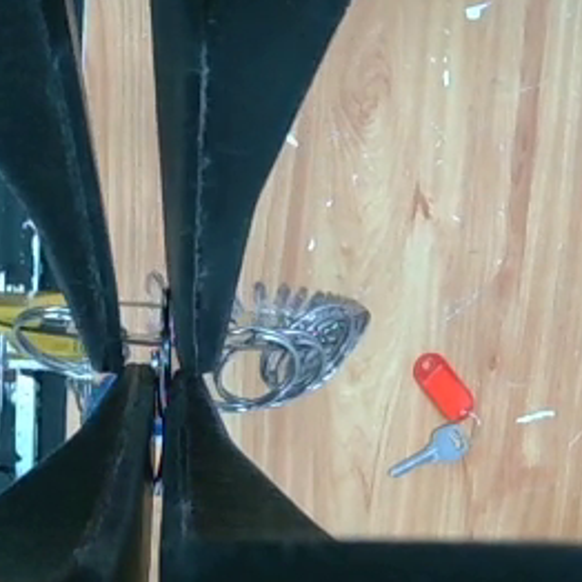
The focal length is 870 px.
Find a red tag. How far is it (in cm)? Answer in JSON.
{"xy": [436, 376], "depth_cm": 52.7}
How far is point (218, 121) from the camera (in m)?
0.10
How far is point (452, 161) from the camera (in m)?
0.51
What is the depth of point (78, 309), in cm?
12.2
